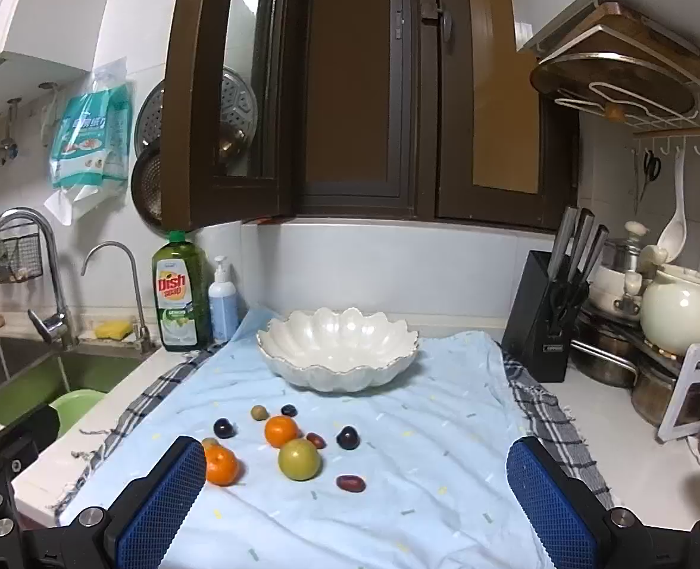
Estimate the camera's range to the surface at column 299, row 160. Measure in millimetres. 875 mm
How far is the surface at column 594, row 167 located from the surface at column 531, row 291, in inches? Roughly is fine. 15 in
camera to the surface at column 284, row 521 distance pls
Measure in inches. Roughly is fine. 12 in
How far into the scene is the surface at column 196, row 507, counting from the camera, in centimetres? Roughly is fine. 31 cm
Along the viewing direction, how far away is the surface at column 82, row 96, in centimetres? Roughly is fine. 67 cm
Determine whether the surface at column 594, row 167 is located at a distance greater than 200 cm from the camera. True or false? False
